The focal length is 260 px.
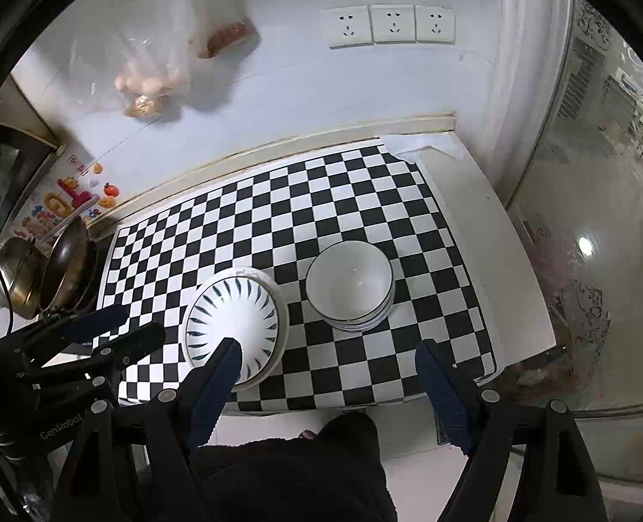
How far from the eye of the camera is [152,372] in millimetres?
383

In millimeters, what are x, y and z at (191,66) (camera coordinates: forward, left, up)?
(371, 260, 389)

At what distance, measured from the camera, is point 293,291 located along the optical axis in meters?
0.421

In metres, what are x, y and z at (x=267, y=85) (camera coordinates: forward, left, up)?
(0.462, 0.116, 0.371)

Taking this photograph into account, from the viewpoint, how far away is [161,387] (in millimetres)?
369

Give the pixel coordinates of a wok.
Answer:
[65, 263]

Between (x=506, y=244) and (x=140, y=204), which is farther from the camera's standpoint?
(x=140, y=204)

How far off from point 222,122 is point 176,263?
33.4cm

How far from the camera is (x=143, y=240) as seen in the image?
0.524 meters

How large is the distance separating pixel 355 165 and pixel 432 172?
16.4 cm

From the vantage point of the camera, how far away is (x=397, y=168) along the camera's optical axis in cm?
50.8

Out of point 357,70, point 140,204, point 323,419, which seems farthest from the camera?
point 323,419

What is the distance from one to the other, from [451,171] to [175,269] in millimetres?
604

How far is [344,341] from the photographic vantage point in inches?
14.72

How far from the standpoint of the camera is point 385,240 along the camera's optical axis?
17.24 inches

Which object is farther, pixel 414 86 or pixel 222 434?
pixel 222 434

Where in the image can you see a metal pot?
[18,276]

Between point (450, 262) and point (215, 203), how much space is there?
1.565 ft

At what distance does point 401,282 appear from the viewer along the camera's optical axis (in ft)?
1.318
